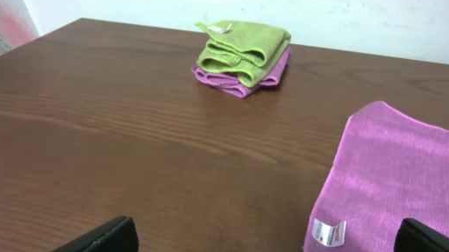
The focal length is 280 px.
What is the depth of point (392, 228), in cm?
27.1
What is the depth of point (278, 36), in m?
0.459
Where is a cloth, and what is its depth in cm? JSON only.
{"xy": [440, 176], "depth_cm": 32.5}
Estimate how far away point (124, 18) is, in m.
0.681
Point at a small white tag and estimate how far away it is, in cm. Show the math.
Pixel: (328, 235)
Endpoints: (312, 231), (343, 234)
Span in pixels = √((343 − 312)² + (234 − 231)²) = 31 px
Physical span ≈ 2.9 cm
Depth = focal length × physical span ÷ span in pixels = 280 × 2.9 ÷ 31 = 26.2 cm
